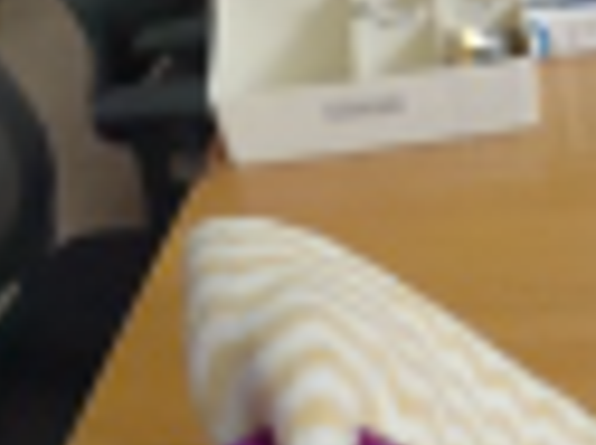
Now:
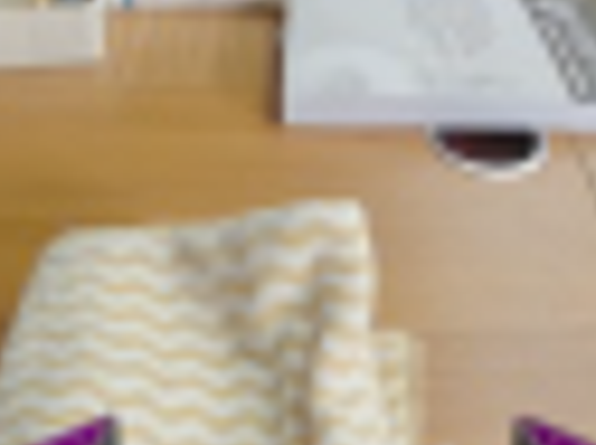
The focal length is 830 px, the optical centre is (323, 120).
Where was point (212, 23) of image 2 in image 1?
out of view
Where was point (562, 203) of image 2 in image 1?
out of view
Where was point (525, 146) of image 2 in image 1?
out of view
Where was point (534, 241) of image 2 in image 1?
out of view
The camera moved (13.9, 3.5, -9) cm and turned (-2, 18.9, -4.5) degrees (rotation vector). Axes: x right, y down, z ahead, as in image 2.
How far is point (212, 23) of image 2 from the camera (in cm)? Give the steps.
In image 1: out of view, so can't triangulate
Depth ≈ 70.7 cm
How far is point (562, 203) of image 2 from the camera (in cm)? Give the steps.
In image 1: out of view, so can't triangulate
Depth ≈ 53.2 cm
